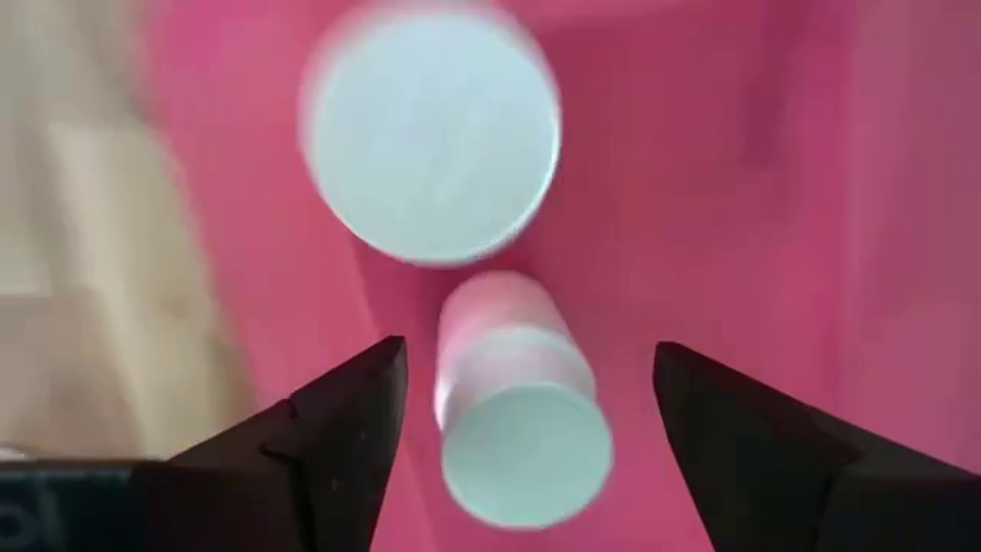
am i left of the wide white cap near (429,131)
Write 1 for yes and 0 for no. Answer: 0
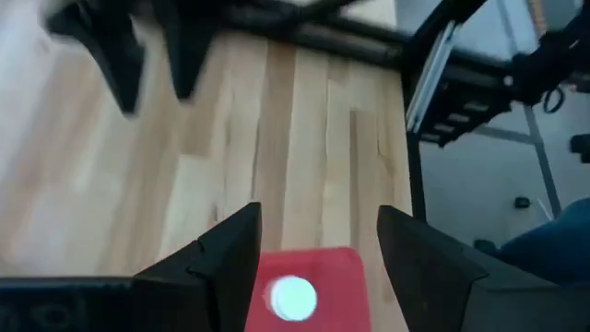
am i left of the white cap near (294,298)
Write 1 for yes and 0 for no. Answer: 0
